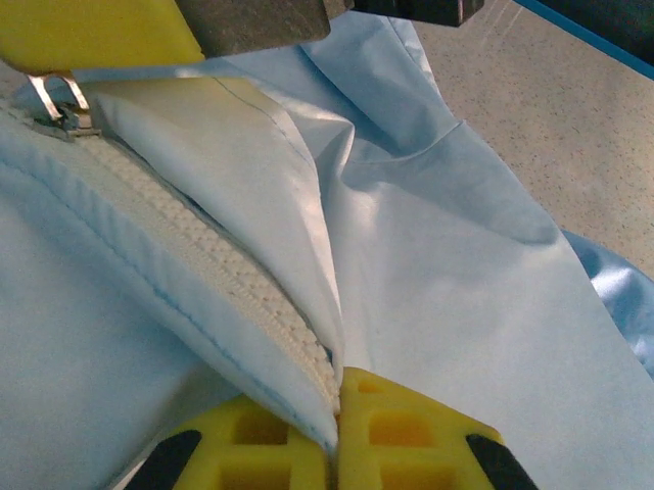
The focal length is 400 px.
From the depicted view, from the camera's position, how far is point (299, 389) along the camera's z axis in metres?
0.065

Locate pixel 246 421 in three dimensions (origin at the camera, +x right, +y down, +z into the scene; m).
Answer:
(-0.014, 0.031, 0.070)

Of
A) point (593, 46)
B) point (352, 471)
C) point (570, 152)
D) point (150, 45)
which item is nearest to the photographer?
point (352, 471)

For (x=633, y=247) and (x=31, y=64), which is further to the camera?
(x=633, y=247)

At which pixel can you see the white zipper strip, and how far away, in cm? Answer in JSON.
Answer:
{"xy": [194, 255], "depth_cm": 7.1}

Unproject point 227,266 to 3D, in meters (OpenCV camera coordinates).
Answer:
(-0.018, 0.004, 0.072)

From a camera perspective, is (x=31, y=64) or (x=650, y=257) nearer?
(x=31, y=64)

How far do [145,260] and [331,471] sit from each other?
0.046m

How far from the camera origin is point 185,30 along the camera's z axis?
0.252ft

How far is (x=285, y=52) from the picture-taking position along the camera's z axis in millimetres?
279

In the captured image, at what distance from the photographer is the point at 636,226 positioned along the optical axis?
32.3 cm

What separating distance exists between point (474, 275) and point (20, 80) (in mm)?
278

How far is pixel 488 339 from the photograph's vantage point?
0.156 metres

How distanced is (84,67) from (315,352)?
0.239 feet

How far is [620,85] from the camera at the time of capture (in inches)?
17.87

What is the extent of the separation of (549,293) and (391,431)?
0.133m

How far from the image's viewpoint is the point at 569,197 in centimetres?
31.9

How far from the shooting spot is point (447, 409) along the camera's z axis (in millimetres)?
70
